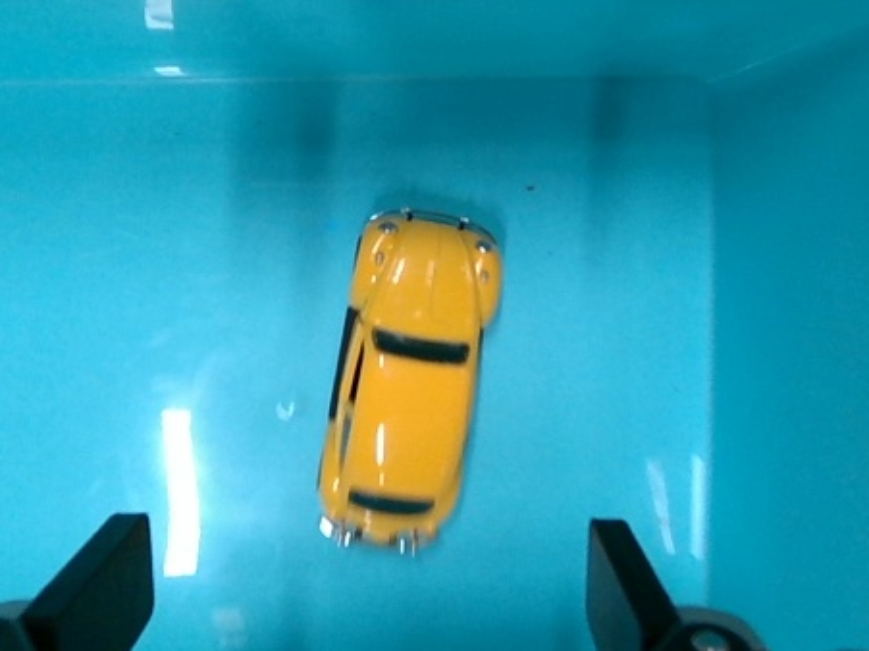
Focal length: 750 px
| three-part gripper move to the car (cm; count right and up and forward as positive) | [+0.6, +1.8, +6.9] |
